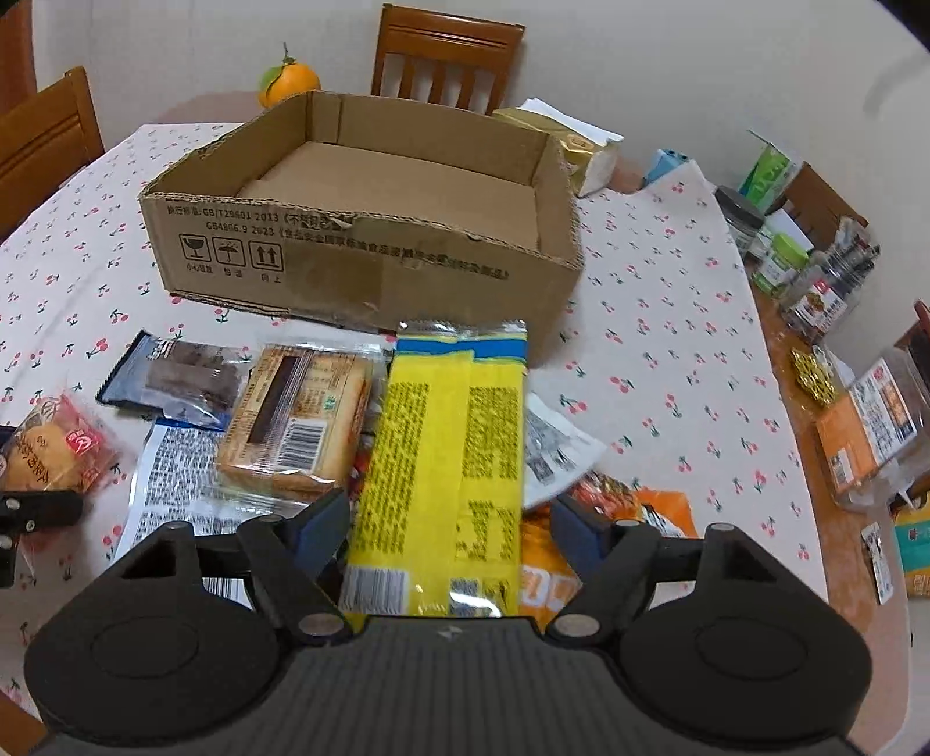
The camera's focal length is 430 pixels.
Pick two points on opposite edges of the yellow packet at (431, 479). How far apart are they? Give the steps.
Real size ~ 6.2 cm
Endpoints: (366, 478), (521, 482)
Apparent size = sqrt((521 - 366)**2 + (482 - 478)**2) = 155 px
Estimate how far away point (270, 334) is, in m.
0.239
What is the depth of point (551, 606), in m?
0.151
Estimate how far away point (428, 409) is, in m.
0.190
